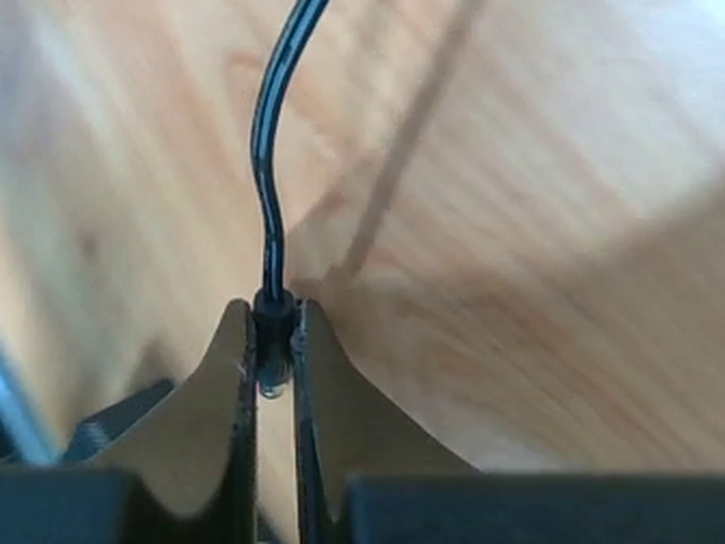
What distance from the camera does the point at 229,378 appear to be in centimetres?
10.8

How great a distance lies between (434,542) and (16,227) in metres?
0.219

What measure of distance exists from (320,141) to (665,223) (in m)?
0.056

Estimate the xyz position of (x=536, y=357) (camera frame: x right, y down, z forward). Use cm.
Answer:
(2.4, 1.2, 12.0)

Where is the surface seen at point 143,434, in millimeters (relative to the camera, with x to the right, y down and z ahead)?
(-23, 17, 89)

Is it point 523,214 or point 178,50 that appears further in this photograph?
point 178,50

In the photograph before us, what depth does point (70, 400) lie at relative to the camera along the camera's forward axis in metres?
0.240

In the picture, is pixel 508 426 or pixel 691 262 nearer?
pixel 691 262

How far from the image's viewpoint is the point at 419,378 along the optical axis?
5.41 inches

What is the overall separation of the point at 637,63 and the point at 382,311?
2.31 inches

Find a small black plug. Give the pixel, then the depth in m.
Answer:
(275, 322), 0.137 m

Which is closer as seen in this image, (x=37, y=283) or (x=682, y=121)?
(x=682, y=121)

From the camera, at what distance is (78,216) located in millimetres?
199

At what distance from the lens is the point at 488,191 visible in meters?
0.115

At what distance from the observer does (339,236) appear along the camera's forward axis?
0.138m

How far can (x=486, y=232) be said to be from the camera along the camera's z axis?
0.387 ft

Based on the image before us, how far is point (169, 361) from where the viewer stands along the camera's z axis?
0.192 metres
